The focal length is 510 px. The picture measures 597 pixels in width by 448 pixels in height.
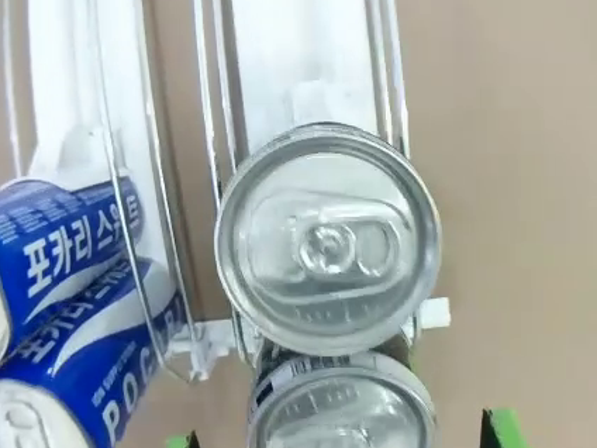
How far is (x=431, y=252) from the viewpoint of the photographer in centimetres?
11.9

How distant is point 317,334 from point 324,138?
0.047 m

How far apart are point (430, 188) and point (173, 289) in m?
0.145

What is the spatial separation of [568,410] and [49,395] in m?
0.302

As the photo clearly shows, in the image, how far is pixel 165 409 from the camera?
291mm

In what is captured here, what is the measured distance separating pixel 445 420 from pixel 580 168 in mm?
172

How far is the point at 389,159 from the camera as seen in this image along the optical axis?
0.381 ft

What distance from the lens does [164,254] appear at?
0.265 meters

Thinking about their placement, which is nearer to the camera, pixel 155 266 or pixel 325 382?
pixel 325 382

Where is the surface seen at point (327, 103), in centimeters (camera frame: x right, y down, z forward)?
(1.4, -6.0, 25.0)

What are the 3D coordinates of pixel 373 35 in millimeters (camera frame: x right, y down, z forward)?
(37, -97, 247)

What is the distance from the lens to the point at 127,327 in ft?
0.640

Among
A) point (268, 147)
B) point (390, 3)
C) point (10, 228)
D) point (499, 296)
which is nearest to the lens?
point (268, 147)

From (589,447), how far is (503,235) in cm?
17.4

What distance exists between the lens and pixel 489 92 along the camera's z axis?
0.826 ft

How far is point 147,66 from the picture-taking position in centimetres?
24.9

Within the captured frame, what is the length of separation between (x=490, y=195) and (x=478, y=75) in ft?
0.213

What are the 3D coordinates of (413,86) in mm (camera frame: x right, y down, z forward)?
(58, -72, 253)

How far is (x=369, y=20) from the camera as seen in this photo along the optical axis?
0.245m

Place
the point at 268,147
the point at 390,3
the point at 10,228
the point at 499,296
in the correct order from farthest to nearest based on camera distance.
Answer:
the point at 499,296 > the point at 390,3 > the point at 10,228 > the point at 268,147

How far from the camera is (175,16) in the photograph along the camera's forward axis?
0.813 feet

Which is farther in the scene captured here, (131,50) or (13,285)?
(131,50)
